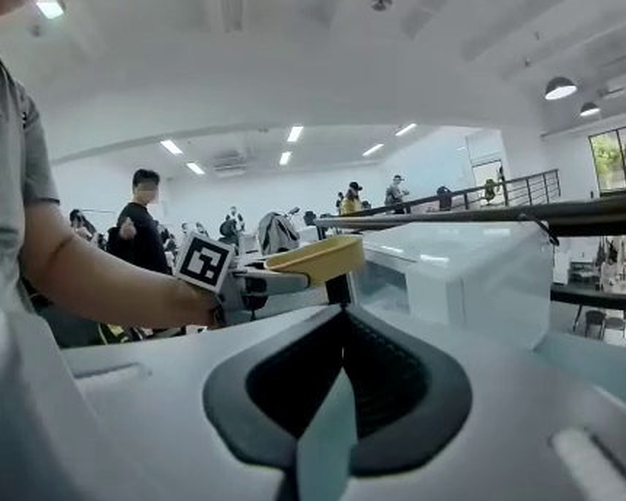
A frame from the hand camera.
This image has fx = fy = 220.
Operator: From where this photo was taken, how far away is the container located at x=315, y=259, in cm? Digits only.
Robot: 32.6
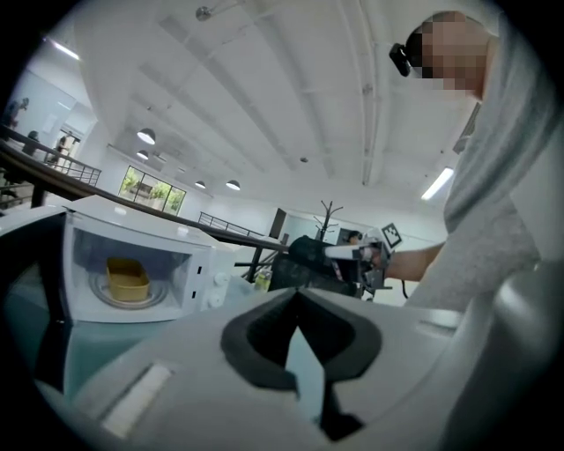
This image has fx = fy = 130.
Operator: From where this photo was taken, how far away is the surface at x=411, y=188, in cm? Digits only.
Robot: 304.3
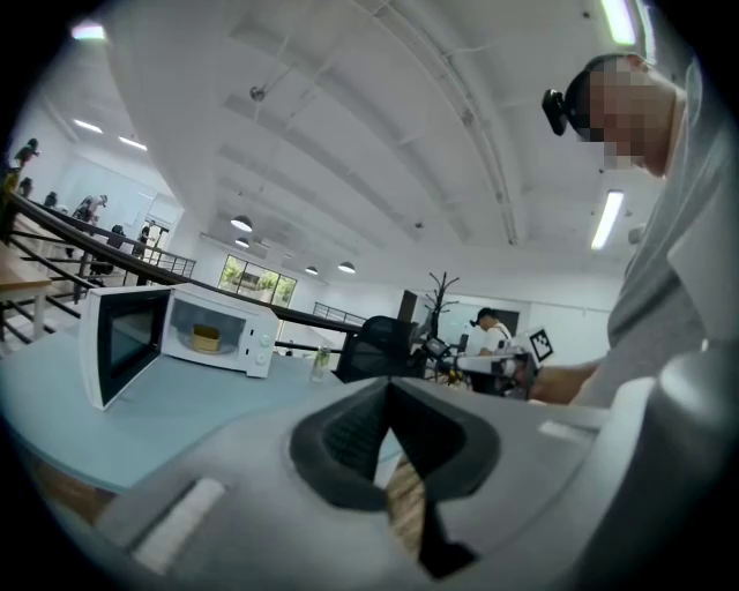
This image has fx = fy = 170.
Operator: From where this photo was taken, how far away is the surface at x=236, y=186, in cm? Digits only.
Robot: 383.5
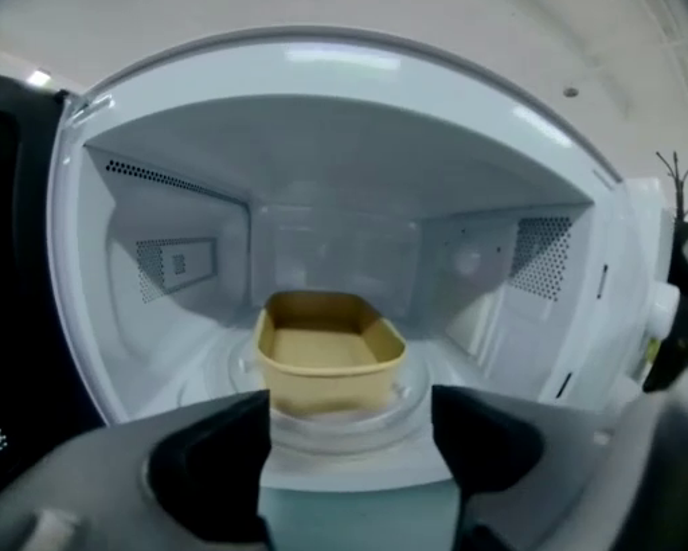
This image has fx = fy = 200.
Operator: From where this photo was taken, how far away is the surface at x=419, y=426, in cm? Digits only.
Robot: 12.9
